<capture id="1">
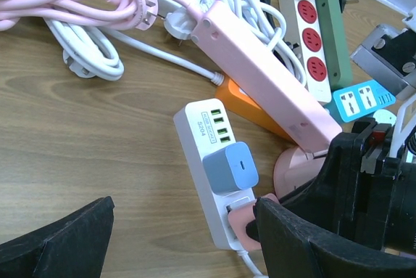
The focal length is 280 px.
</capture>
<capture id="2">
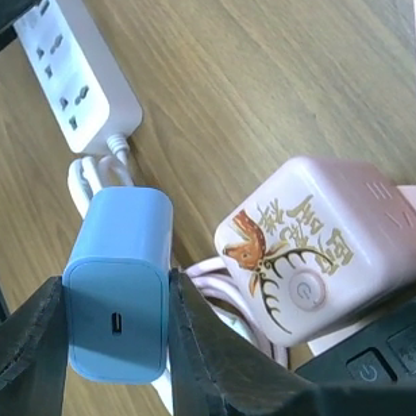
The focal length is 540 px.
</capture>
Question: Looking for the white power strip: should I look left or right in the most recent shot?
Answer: left

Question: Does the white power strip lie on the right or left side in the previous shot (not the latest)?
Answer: right

